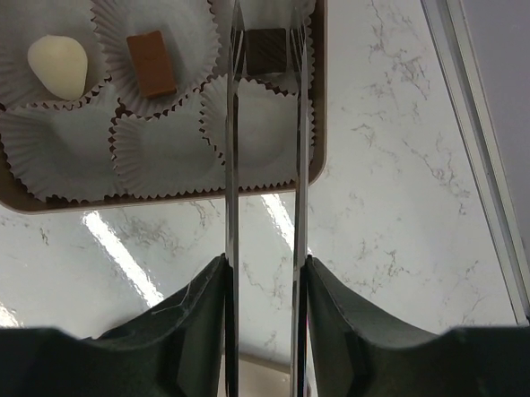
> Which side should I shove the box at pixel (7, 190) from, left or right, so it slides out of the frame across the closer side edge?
right
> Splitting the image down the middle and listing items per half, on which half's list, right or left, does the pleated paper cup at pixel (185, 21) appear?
left
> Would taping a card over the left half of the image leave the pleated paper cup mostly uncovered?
no
